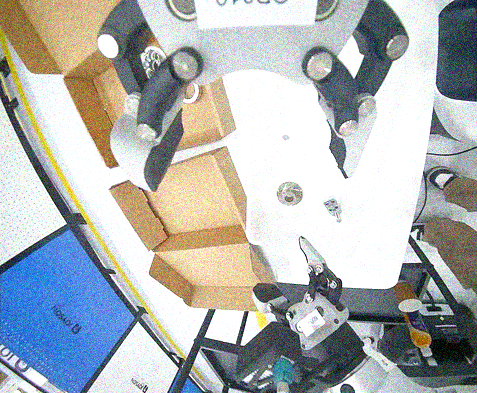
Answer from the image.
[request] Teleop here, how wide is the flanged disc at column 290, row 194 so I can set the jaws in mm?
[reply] 53
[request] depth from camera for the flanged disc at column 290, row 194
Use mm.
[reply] 373
